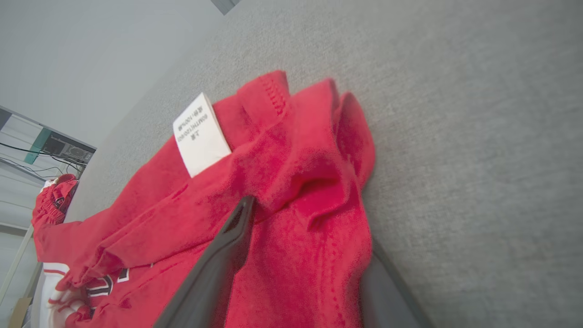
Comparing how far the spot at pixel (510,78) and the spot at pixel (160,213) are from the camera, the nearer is the spot at pixel (510,78).
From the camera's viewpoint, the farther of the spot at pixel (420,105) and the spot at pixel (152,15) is the spot at pixel (152,15).
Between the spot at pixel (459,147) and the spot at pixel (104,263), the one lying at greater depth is the spot at pixel (104,263).
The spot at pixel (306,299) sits 7.6 centimeters from the camera.
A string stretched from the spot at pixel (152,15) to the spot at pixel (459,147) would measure 76.4 centimeters.
